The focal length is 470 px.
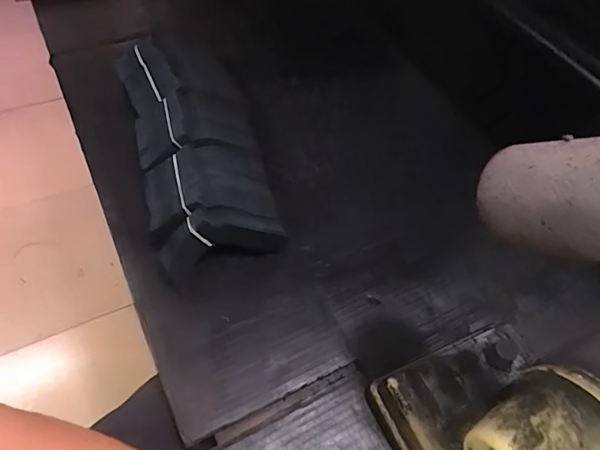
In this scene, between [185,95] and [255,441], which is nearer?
[255,441]

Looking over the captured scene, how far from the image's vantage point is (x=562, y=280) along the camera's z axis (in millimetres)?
628

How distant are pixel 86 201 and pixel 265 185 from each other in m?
1.00

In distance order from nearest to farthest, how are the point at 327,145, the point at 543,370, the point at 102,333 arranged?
1. the point at 543,370
2. the point at 327,145
3. the point at 102,333

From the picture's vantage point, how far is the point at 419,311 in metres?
0.55

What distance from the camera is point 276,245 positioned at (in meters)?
0.58

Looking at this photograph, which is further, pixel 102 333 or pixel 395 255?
pixel 102 333

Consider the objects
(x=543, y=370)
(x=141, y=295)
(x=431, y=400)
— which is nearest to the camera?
(x=543, y=370)

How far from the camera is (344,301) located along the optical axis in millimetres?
558

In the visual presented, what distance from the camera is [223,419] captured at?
465 millimetres

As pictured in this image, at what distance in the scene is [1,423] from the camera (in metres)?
0.31

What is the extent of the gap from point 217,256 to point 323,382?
0.626 ft

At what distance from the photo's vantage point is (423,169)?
67.5cm

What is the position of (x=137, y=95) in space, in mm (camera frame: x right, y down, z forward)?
(-235, -188, 674)

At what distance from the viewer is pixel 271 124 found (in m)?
0.67

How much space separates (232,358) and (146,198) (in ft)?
0.76

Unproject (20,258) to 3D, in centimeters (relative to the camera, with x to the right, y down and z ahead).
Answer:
(-84.6, 10.0, 140.8)

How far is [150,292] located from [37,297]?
1.06 meters

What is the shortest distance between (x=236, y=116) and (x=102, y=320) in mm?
890

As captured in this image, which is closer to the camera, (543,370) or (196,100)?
(543,370)

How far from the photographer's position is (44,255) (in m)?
1.41

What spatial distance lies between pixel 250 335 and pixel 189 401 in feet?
0.31

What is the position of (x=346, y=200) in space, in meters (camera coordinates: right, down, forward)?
(0.063, -0.034, 0.641)
